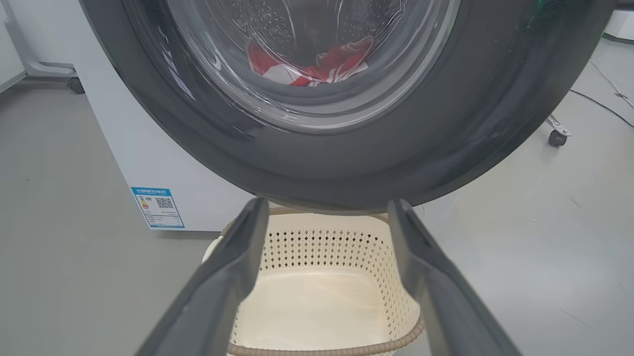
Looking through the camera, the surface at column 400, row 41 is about 37.5 centimetres away.
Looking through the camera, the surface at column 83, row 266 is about 54.9 centimetres away.
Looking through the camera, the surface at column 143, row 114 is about 42.7 centimetres away.
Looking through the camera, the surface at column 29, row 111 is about 95.1 centimetres away.
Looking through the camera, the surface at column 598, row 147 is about 99.7 centimetres away.
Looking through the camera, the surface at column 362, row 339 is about 46.9 centimetres away.
